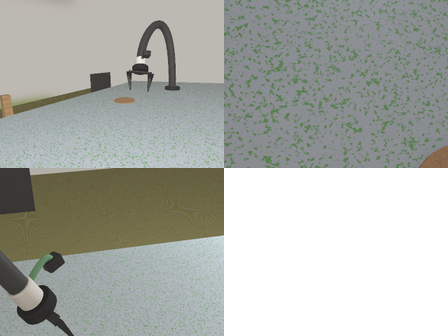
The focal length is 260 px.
Find the distance between the spot at (234, 107) and the camera. Reply in plain English.

Looks like 21.3 centimeters.

What's the distance from my viewpoint to the spot at (319, 16)? Reply in plain English.

Estimated at 24.9 centimeters.

Please tell me the depth of the spot at (229, 25) as seen from the camera. Reply in plain English.

The depth is 24.3 centimeters.

is the camera less than 39 centimeters away from the spot at (339, 8)
Write 1 for yes and 0 for no.

1

